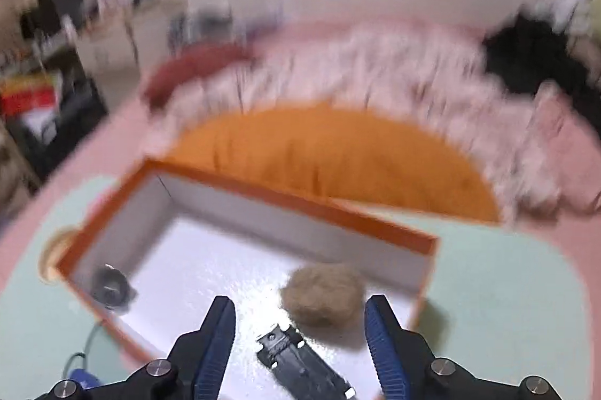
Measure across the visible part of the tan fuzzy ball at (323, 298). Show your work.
True size ≈ 4.1 cm
Edges: (323, 263), (323, 326)
Size in the image = 326 - 263 = 63 px
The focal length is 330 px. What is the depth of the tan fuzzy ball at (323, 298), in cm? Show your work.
Distance from the camera = focal length * true size / size in the image = 330 * 4.1 / 63 = 21.5 cm
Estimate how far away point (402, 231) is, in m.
0.179
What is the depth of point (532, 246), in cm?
21.5
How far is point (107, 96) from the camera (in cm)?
131.5
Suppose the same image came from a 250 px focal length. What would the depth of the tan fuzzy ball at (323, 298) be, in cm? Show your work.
Distance from the camera = focal length * true size / size in the image = 250 * 4.1 / 63 = 16.3 cm
